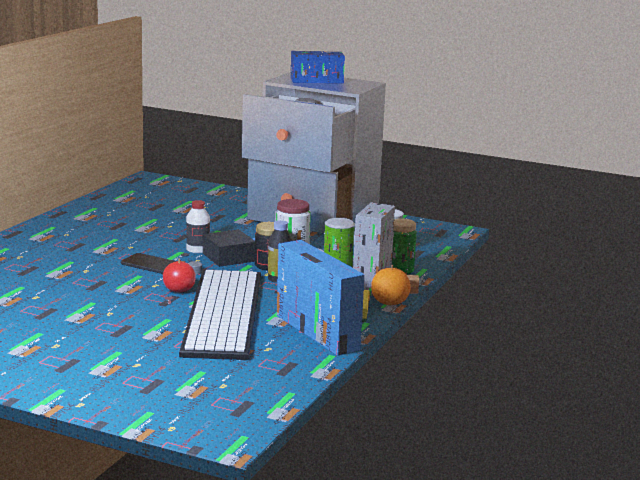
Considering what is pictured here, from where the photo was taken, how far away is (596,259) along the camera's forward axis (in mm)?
5416

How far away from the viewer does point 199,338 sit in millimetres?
2251

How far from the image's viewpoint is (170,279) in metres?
2.480

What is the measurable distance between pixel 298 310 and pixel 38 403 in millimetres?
562

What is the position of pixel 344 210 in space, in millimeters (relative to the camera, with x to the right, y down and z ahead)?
(61, -73, 2922)

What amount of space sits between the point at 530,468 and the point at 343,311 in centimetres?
160.2

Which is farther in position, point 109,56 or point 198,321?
point 109,56

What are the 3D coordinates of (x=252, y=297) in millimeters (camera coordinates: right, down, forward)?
(-141, 120, 2460)

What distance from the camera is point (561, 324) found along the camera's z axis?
15.326 feet

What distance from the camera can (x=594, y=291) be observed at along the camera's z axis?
502.9 cm

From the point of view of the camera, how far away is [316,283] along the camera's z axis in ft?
7.428

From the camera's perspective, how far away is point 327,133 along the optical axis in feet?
9.090

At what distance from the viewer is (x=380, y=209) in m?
2.538

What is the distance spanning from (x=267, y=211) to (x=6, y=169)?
2.093ft

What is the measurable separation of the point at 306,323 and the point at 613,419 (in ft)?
6.353

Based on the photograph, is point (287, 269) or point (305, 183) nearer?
point (287, 269)

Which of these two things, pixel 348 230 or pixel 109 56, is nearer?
pixel 348 230
